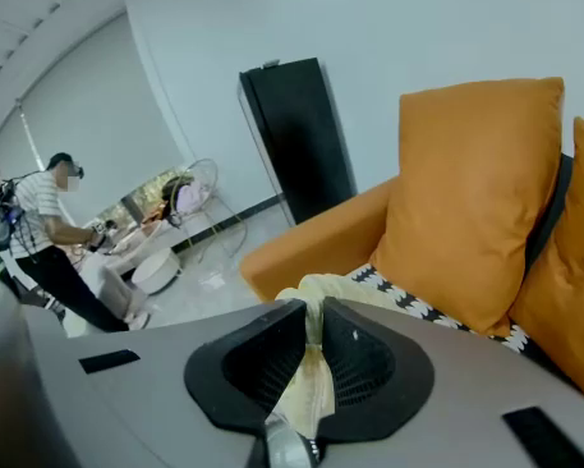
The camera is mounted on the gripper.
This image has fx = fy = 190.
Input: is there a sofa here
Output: yes
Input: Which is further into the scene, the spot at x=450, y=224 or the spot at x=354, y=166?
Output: the spot at x=354, y=166
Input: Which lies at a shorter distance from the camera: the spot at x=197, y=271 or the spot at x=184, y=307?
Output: the spot at x=184, y=307
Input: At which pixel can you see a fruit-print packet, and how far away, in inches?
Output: I don't see the fruit-print packet anywhere in the frame.
